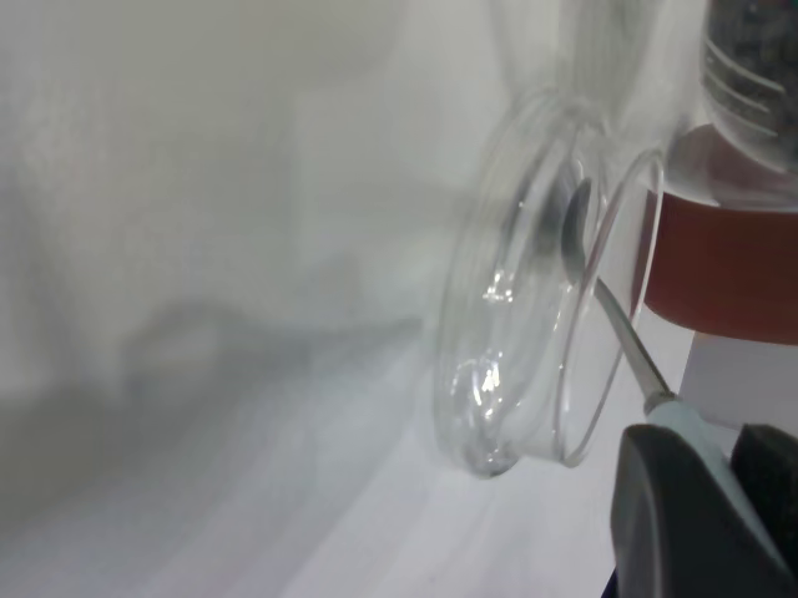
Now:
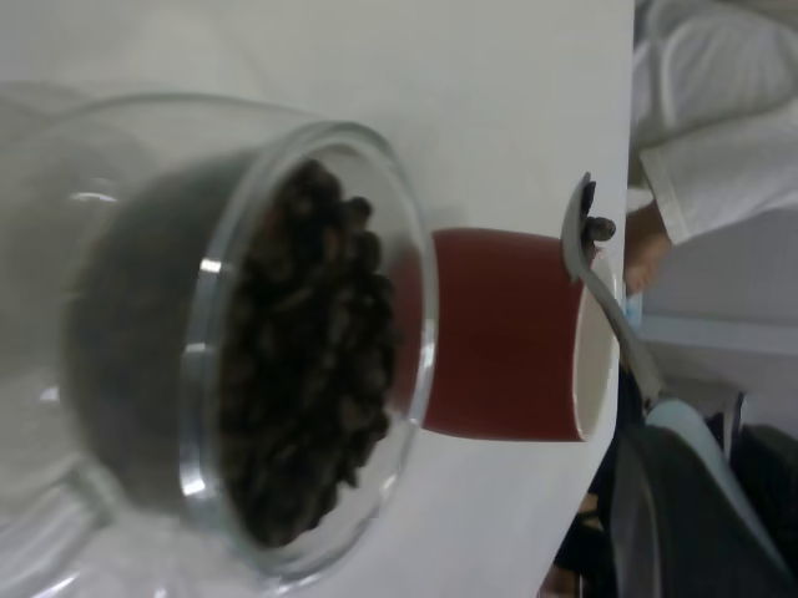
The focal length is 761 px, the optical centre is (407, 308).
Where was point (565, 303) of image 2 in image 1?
out of view
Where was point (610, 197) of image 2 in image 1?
hidden
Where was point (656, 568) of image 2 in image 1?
on the gripper
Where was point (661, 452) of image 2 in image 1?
on the gripper
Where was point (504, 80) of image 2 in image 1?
hidden
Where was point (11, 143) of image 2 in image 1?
out of view
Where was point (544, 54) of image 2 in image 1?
hidden
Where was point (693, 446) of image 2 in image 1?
on the gripper
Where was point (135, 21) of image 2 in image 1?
out of view
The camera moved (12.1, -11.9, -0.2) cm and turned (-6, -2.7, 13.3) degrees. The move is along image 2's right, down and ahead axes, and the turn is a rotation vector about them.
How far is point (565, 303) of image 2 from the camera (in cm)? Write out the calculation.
Match in image 1: out of view, so can't triangulate
Depth by eye ~ 28.4 cm
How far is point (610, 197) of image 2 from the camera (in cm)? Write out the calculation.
Match in image 1: hidden, so can't triangulate
Depth by eye ~ 76.2 cm
